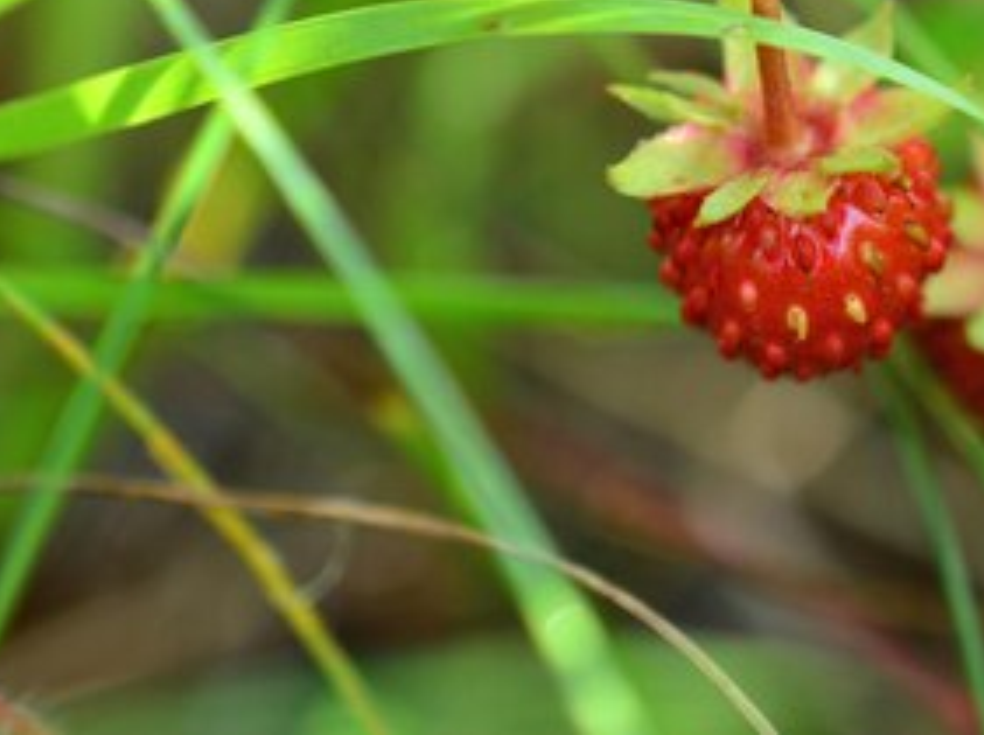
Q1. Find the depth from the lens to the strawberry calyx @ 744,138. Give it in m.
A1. 0.142 m

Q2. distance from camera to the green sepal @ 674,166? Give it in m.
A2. 0.141 m

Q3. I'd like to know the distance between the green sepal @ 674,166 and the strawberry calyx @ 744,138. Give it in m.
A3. 0.003 m

